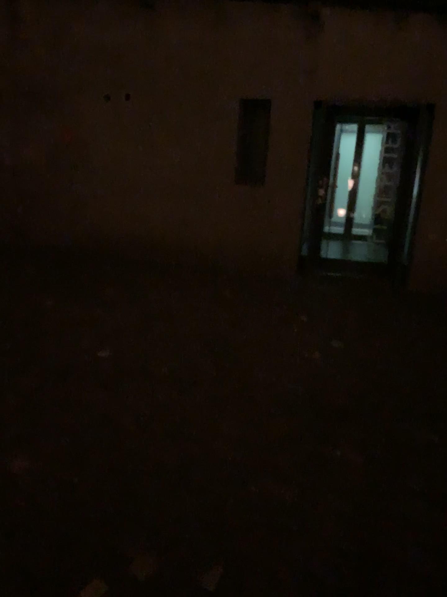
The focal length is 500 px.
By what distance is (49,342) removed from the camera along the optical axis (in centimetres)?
354

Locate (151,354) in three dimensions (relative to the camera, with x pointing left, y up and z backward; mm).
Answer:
(491, -430, -3447)

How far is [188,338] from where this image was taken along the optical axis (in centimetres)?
376

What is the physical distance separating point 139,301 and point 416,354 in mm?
2341

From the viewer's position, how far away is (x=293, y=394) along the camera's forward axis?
300 centimetres

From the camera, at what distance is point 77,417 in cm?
265

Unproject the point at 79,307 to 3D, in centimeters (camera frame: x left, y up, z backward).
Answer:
(121, -13, -423)

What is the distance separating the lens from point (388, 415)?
2.81 metres

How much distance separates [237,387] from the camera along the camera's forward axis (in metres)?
3.06

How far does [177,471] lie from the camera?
2260mm

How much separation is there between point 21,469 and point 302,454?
1.30 m

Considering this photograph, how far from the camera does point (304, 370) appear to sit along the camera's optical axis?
3320 millimetres

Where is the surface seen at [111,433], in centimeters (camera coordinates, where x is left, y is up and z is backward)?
(56, -71, -252)

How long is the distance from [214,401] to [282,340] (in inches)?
42.4

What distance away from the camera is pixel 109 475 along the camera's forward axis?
2.21 metres
